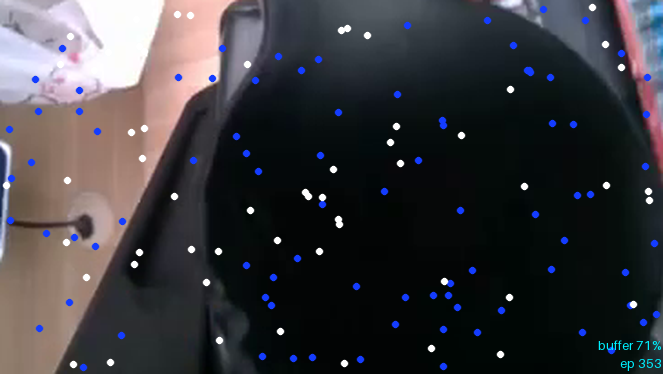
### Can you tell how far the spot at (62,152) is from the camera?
around 22.2 inches

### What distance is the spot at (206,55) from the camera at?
around 24.2 inches

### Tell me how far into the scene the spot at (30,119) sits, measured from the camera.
around 20.7 inches

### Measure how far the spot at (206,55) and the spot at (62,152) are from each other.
around 7.0 inches

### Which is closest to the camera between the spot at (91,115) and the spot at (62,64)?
the spot at (62,64)

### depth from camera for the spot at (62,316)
around 21.1 inches

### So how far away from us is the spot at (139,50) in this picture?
around 20.6 inches

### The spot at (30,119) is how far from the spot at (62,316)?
around 7.3 inches

